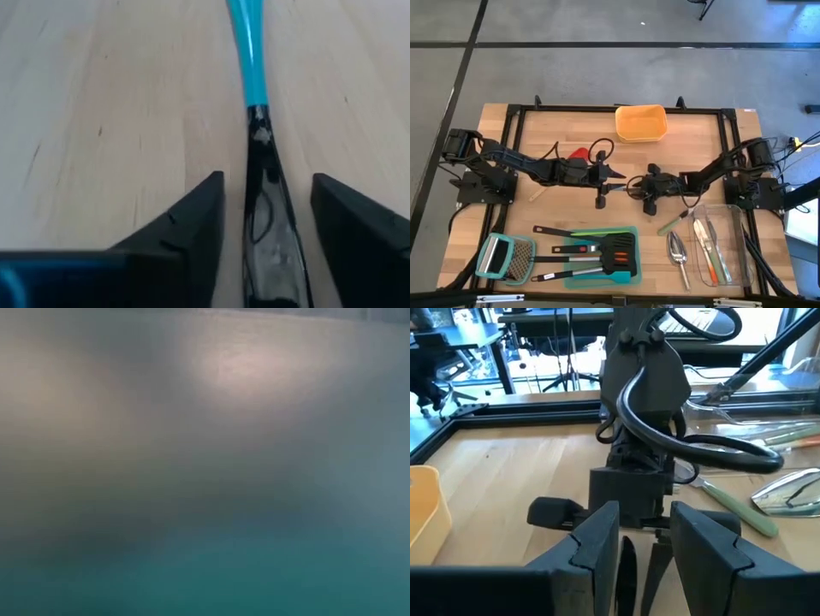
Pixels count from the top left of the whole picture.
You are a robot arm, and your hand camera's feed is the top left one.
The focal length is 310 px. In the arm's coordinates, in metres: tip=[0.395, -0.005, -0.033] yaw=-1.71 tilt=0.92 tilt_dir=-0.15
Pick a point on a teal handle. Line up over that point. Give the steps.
Teal handle: pixel (247, 44)
Where the gripper would land: (273, 188)
Error right in the picture ≈ -0.009 m
Error up in the picture ≈ 0.059 m
Picture right, in the arm's axes = (cos(yaw), sin(yaw)) = (cos(-1.71), sin(-1.71)) = (-0.139, -0.990)
Picture up, in the arm's axes = (-sin(yaw), cos(yaw)) = (0.990, -0.139)
Move = error right × picture right + error up × picture up = -0.009 × (-0.139, -0.990) + 0.059 × (0.990, -0.139) = (0.060, 0.001) m
New position = tip + move = (0.395, -0.005) + (0.060, 0.001) = (0.455, -0.004) m
Distance to move = √(0.060² + 0.001²) = 0.060 m
Lined up before moving (within 0.02 m)? 0.060 ≥ 0.02, so no
